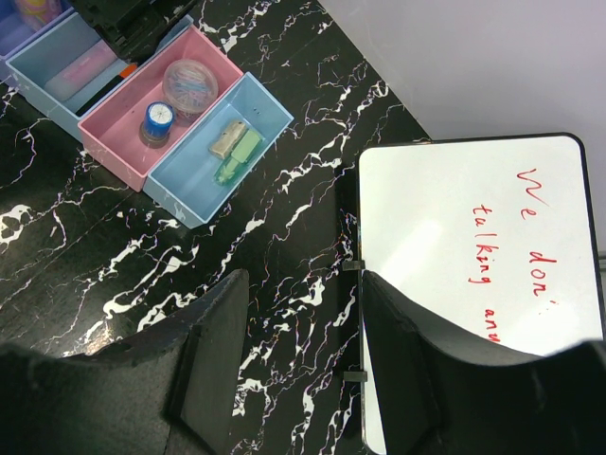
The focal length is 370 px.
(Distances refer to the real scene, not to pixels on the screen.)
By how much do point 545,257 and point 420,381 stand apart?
48.8 cm

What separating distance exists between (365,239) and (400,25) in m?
0.315

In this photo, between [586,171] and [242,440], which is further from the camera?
[586,171]

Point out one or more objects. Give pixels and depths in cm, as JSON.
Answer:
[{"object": "green highlighter", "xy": [237, 158], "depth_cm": 46.4}, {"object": "whiteboard", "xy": [455, 238], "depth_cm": 49.3}]

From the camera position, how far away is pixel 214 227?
455mm

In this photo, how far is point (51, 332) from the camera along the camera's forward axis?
36.6 cm

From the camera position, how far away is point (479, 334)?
470 mm

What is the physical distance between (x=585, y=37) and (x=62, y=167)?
595 mm

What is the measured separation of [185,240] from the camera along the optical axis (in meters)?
0.438

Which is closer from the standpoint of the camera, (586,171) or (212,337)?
(212,337)

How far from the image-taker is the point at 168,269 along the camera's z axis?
1.391ft

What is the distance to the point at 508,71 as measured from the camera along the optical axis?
1.613 feet

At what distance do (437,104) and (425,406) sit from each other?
0.606 m

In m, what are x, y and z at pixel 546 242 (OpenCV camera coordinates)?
(0.309, 0.014, 0.473)

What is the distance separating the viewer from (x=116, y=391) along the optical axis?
49 millimetres

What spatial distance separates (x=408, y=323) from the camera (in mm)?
90

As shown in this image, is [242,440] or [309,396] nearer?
[242,440]

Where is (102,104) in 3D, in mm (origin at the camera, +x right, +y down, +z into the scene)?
(-195, -121, 351)
